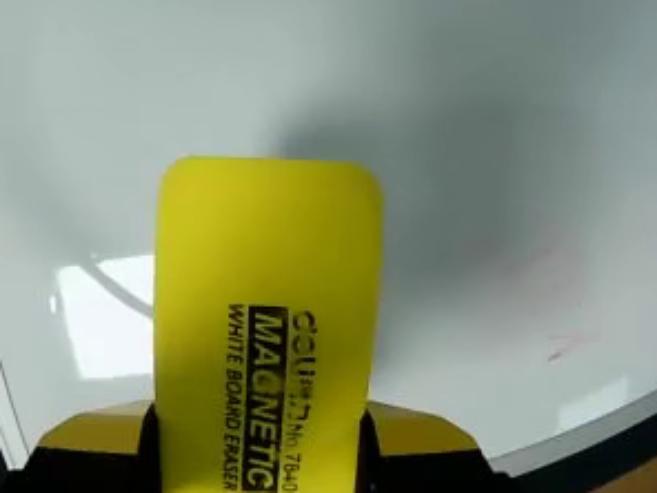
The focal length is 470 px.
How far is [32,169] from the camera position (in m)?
0.171

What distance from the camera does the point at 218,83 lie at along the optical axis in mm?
177

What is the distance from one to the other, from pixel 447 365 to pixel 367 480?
0.128 meters

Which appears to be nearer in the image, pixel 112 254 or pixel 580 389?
pixel 112 254

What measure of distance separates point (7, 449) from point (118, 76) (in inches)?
7.70

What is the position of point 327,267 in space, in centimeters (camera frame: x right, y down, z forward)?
(0.0, 0.4, 9.3)

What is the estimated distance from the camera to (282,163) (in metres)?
0.092

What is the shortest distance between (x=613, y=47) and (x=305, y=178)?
207 millimetres

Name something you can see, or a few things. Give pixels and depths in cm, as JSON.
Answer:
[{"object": "yellow eraser", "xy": [267, 331], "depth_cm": 9.1}]

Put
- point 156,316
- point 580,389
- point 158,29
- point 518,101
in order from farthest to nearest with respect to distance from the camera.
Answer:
point 580,389 > point 518,101 > point 158,29 > point 156,316

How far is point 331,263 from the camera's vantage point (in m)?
0.093

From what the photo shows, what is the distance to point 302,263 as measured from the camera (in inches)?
3.63

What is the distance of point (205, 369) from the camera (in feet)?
0.293

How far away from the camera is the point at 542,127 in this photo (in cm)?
19.5

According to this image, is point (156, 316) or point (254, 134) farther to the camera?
point (254, 134)

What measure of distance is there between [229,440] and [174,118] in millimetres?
133

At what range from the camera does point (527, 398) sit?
0.692 ft

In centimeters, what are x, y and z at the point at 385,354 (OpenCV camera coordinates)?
(2.5, 4.6, 19.8)
